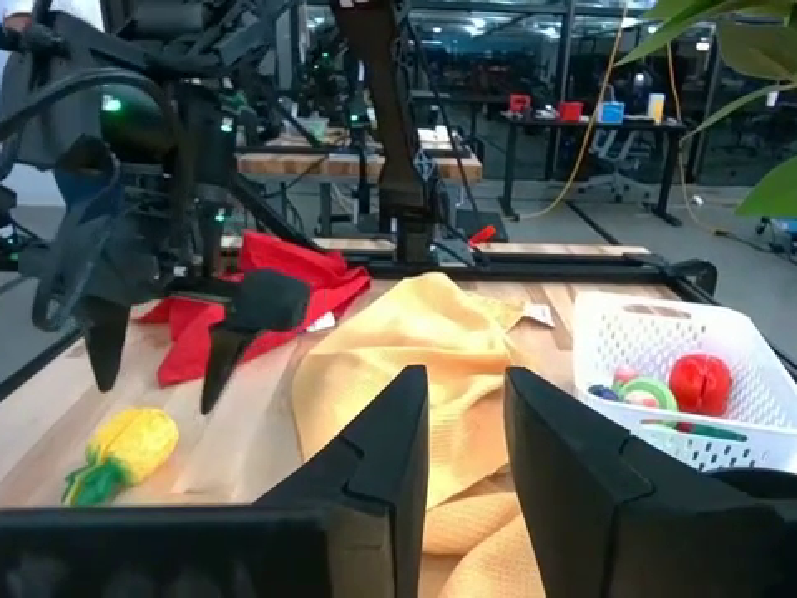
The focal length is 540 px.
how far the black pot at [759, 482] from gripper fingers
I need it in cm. Around 23.1 centimeters
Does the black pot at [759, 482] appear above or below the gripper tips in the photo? Below
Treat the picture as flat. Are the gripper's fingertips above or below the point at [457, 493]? Above
